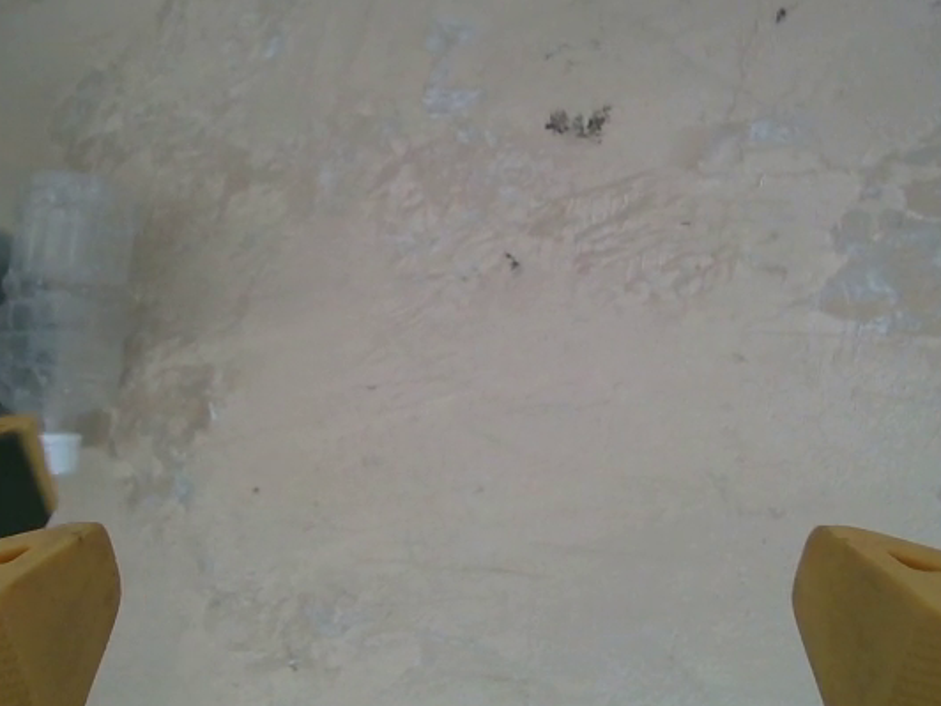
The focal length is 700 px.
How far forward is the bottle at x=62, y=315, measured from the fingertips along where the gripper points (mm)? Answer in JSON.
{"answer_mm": 254}
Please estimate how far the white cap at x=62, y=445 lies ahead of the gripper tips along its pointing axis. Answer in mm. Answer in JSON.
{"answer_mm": 223}
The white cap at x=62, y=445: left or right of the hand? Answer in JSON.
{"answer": "left"}
